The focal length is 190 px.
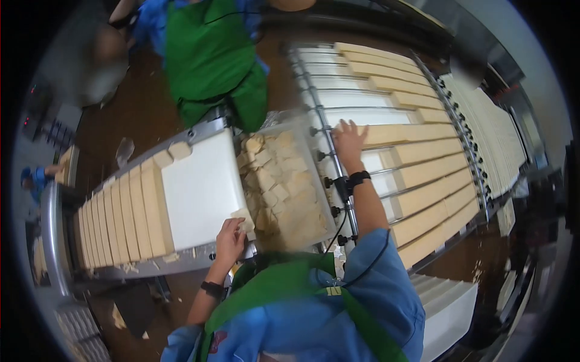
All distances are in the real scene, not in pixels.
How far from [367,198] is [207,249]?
53.2 cm

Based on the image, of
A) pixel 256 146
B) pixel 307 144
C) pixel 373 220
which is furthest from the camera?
pixel 307 144

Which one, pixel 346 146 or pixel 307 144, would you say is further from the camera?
pixel 307 144

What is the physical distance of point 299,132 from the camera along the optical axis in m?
1.048

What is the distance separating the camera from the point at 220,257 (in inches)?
16.71

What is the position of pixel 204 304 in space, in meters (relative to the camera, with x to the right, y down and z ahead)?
(-0.222, 0.284, 0.342)

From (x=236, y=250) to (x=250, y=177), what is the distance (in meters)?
0.466

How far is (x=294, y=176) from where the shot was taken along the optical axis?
3.207 feet

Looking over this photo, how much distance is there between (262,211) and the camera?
0.833 metres

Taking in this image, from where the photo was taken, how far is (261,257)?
0.586 metres

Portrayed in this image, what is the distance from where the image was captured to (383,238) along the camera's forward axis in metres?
0.330

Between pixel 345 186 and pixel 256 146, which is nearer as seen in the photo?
pixel 345 186

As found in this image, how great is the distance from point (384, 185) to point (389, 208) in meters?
0.089

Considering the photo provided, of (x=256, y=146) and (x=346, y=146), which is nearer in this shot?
(x=346, y=146)

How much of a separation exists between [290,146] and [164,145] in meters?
0.723

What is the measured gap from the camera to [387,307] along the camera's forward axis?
182 mm

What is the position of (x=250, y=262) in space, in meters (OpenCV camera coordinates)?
(-0.156, 0.255, 0.580)

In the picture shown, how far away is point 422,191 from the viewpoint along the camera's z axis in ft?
1.990

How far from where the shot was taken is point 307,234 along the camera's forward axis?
943mm

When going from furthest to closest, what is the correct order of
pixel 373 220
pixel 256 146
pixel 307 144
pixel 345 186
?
pixel 307 144
pixel 256 146
pixel 345 186
pixel 373 220

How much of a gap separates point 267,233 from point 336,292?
2.115ft

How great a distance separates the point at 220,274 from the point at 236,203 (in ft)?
0.929

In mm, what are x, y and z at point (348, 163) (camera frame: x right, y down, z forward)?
(151, -69, 525)
